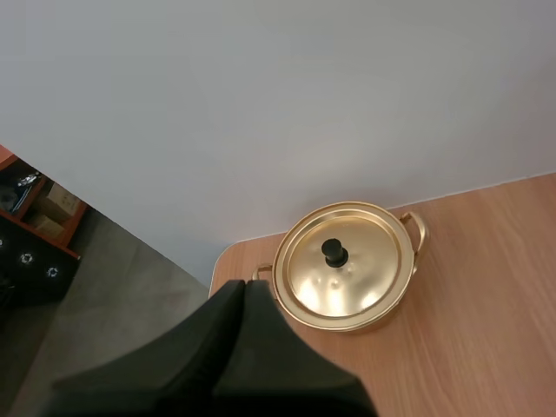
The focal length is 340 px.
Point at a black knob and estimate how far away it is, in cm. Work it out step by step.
Location: (336, 255)
Endpoints: (328, 240), (341, 266)
Apparent span = sqrt((341 - 328)**2 + (266 - 240)**2) = 29 px
Physical span ~ 3.4 cm
Depth = focal length * physical span / apparent span = 340 * 3.4 / 29 = 39.9 cm
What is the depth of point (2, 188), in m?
1.911
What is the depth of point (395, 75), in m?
0.337
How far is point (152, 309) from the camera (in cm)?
153.5
